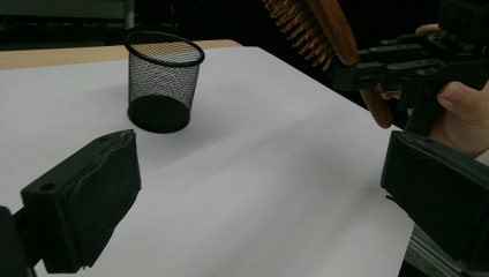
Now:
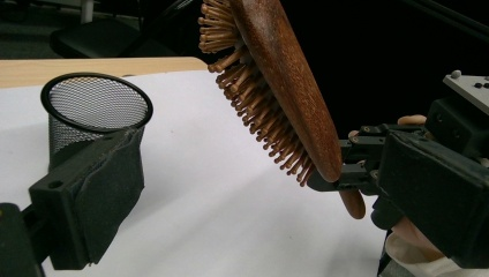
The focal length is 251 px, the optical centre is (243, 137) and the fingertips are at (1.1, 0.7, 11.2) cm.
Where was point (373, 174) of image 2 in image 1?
[389, 68]
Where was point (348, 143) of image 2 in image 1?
[367, 51]
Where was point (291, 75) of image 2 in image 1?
out of view
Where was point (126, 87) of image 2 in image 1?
[182, 41]
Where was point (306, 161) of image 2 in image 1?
[326, 47]
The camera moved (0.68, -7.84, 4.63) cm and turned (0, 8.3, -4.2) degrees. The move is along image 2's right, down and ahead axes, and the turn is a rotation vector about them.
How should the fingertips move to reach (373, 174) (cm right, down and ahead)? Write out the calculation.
In image 1: (389, 68)
Lens distortion: small
Corrected for the turn = (389, 68) rotated by (0, -8.3, 4.2) degrees = (348, 82)
Shift in y = 82 − 174 = -92 px
Pixels from centre = 82 − 137 = -55 px
Depth = (focal length × move down − pixels from centre × move ahead) / shift = (251 × (-7.84) − (-55) × 4.63) / (-92) = (-1967.84 − (-254.65)) / (-92) = -1713.19 / (-92) = 18.6 cm
Right of the camera = (x − centre x) × depth / focal length = (373 − 243) × 18.6 / 251 = 9.6 cm
Down from the camera = (y − centre y) × depth / focal length = (174 − 137) × 18.6 / 251 = 2.7 cm
Offset = (right, down, depth) − fingertips = (9.6, 2.7, 18.6) − (1.1, 0.7, 11.2) = (8.5, 2.0, 7.4) cm
Is that point where the fingertips would close? no
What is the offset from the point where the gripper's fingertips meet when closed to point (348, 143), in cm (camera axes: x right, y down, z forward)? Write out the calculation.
In image 1: (367, 51)
Lens distortion: small
Corrected for the turn = (367, 51) rotated by (0, -8.3, 4.2) degrees = (330, 64)
Shift in y = 64 − 143 = -79 px
Pixels from centre = 64 − 137 = -73 px
Depth = (focal length × move down − pixels from centre × move ahead) / shift = (251 × (-7.84) − (-73) × 4.63) / (-79) = (-1967.84 − (-337.99)) / (-79) = -1629.85 / (-79) = 20.6 cm
Right of the camera = (x − centre x) × depth / focal length = (348 − 243) × 20.6 / 251 = 8.6 cm
Down from the camera = (y − centre y) × depth / focal length = (143 − 137) × 20.6 / 251 = 0.5 cm
Offset = (right, down, depth) − fingertips = (8.6, 0.5, 20.6) − (1.1, 0.7, 11.2) = (7.5, -0.2, 9.4) cm
Is that point where the fingertips would close? no
